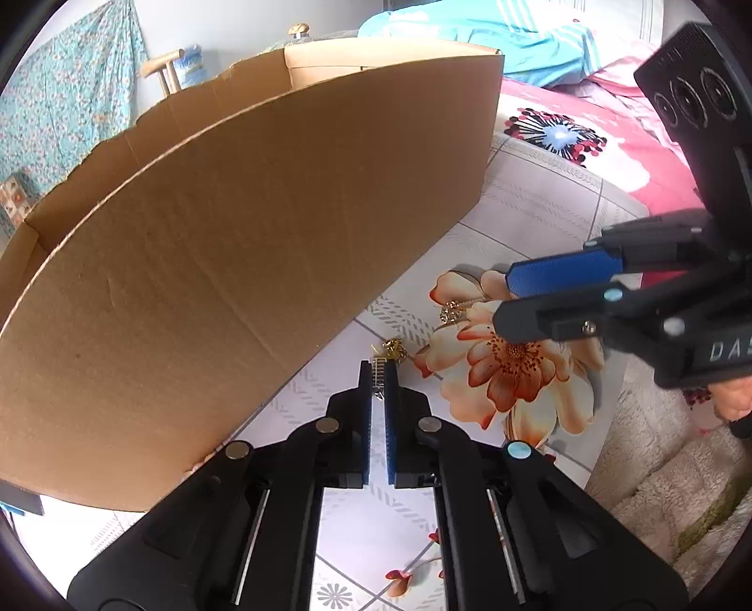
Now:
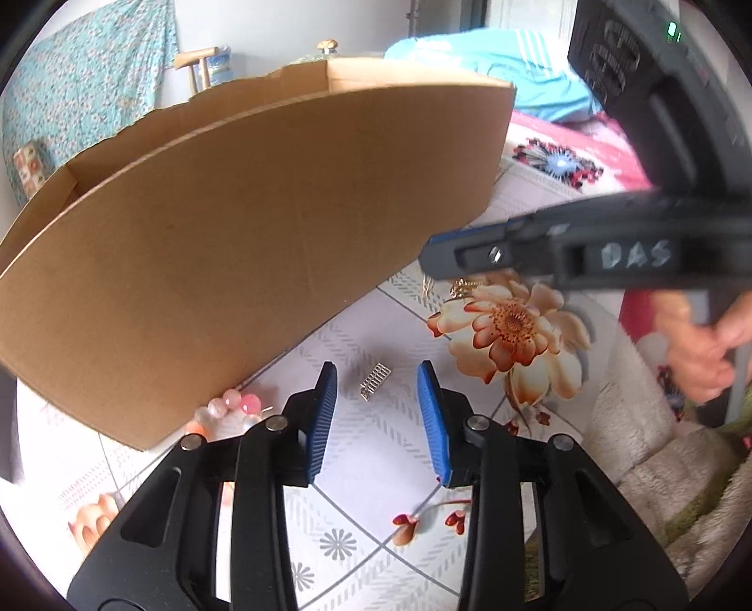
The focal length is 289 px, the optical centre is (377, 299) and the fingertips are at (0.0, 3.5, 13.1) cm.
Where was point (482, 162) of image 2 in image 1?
[474, 146]
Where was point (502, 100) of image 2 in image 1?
[489, 71]
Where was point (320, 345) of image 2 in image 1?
[296, 398]
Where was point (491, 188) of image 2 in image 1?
[483, 173]
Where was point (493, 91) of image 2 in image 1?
[478, 62]
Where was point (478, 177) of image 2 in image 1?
[470, 164]
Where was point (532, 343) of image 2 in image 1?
[538, 371]
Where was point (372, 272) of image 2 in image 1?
[349, 302]
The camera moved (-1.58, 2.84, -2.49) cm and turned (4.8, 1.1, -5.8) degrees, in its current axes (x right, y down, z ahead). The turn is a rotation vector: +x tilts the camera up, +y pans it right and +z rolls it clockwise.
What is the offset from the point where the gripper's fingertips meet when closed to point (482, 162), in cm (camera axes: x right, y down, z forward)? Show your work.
In image 1: (474, 146)
Lens distortion: too large to triangulate
Depth: about 16.6 cm
Right of the camera: about 6.9 cm
Down from the camera: about -9.0 cm
From the fingertips = (right, down, depth) - fingertips = (6.9, -9.0, 16.6) - (0.0, 3.5, 13.1) = (6.9, -12.5, 3.5) cm
Between the fingers? no
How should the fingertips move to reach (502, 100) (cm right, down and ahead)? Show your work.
In image 1: (489, 71)
Lens distortion: too large to triangulate
Depth: about 13.4 cm
Right of the camera: about 7.7 cm
Down from the camera: about -12.2 cm
From the fingertips = (right, down, depth) - fingertips = (7.7, -12.2, 13.4) - (0.0, 3.5, 13.1) = (7.7, -15.7, 0.3) cm
Between the fingers? no
